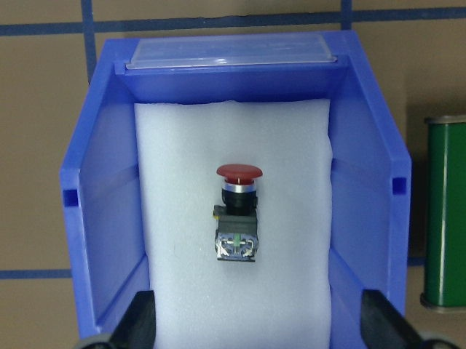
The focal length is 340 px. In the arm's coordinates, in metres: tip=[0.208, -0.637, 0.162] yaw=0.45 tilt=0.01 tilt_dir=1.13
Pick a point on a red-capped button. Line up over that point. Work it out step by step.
Red-capped button: pixel (238, 211)
Going straight down, the gripper lands at: (249, 230)
Error right in the image ~ -0.010 m
Error up in the image ~ 0.016 m
Image right, in the arm's axes = (cos(yaw), sin(yaw)) = (cos(0.45), sin(0.45)) = (0.900, 0.435)
Image up, in the arm's axes = (-sin(yaw), cos(yaw)) = (-0.435, 0.900)
Move = error right * image right + error up * image up = -0.010 * (0.900, 0.435) + 0.016 * (-0.435, 0.900) = (-0.016, 0.010) m
New position = tip + move = (0.208, -0.637) + (-0.016, 0.010) = (0.192, -0.627) m
Distance to move = sqrt((-0.016)**2 + 0.010**2) = 0.019 m
Lined up already (within 0.02 m)? 0.019 < 0.02, so yes
